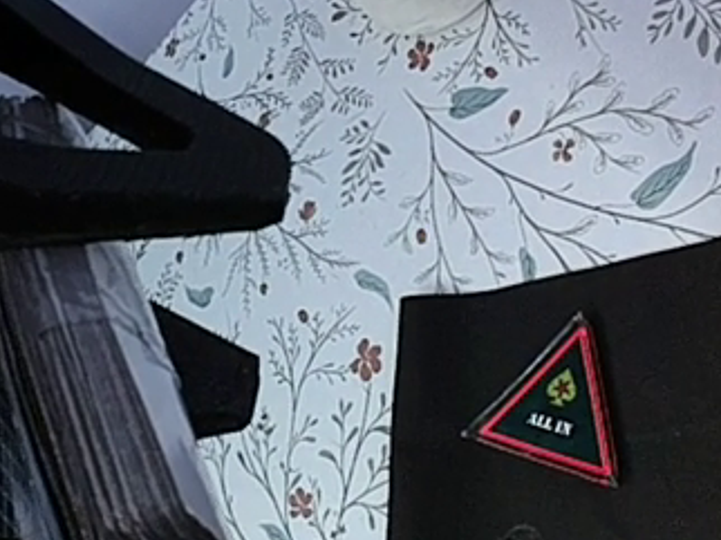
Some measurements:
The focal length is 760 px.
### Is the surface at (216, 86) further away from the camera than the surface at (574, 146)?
yes

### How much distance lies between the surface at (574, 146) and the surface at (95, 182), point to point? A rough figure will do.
269 mm

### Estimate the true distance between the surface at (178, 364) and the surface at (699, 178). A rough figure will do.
229 mm

